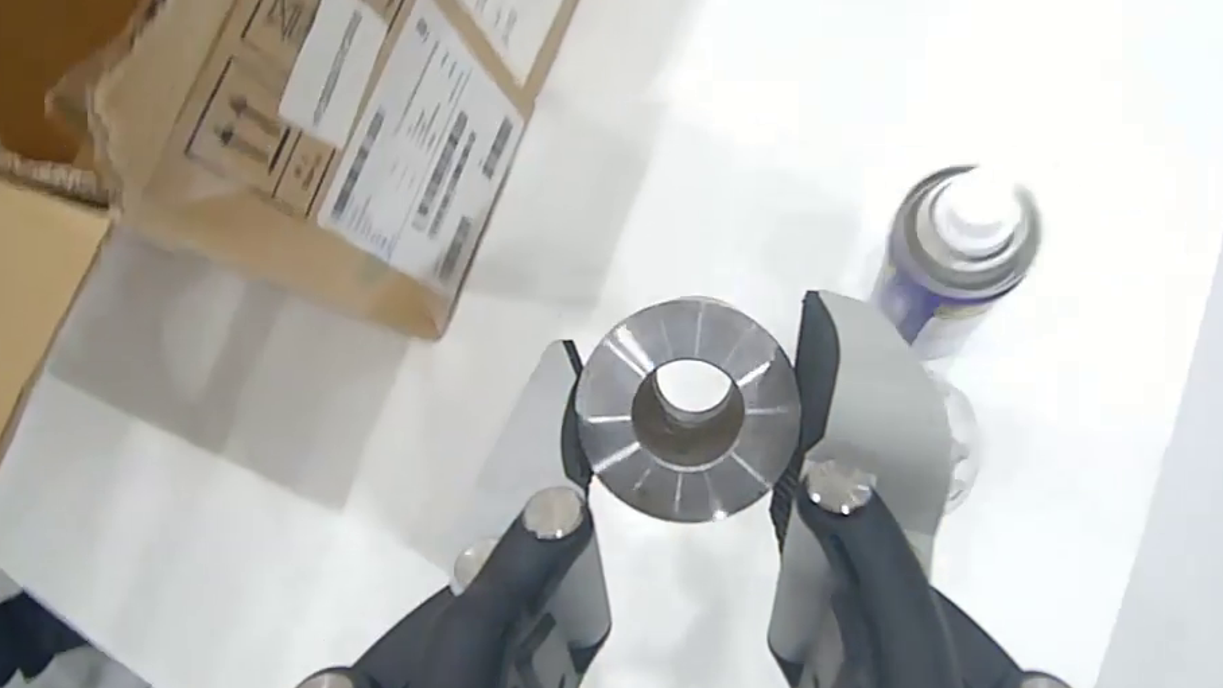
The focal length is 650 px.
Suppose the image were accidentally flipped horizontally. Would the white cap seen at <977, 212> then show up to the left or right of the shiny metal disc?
left
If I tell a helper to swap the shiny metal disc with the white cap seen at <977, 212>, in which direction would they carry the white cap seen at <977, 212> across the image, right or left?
left
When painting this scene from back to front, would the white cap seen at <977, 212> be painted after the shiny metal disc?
no
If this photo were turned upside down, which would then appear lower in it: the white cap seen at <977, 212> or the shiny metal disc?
the white cap
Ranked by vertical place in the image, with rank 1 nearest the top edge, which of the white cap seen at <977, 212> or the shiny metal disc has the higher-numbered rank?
the shiny metal disc
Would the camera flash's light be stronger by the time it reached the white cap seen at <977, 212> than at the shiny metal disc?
no
